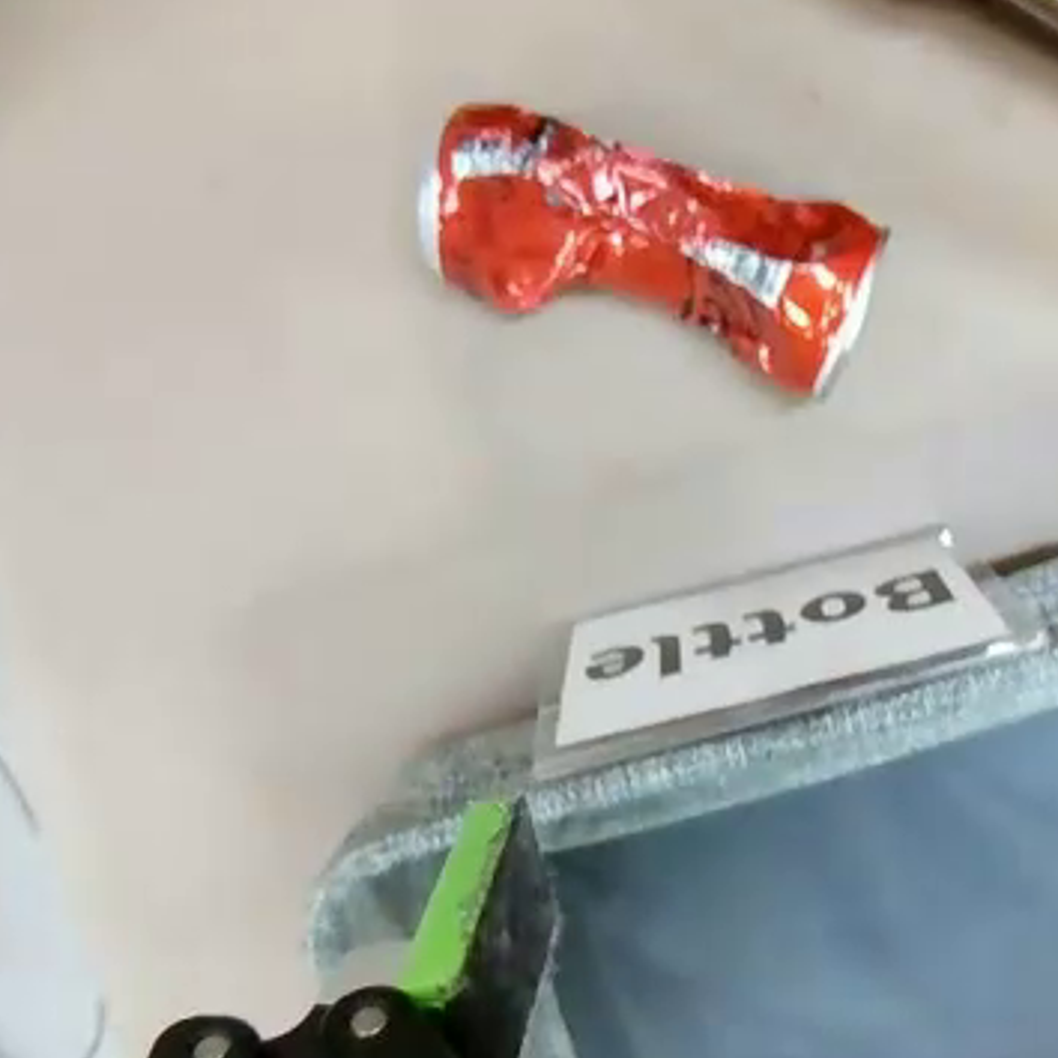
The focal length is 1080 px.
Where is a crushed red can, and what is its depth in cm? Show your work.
Position in the image: (533, 210)
Opposite edges: (425, 183), (863, 314)
Apparent size = √((863 - 425)² + (314 - 183)²) = 457 px
True size ≈ 11.9 cm
Distance from the camera = focal length · true size / apparent size = 1080 · 11.9 / 457 = 28.1 cm
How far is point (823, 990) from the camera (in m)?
0.31
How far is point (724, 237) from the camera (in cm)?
26.9
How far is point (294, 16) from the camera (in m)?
0.32
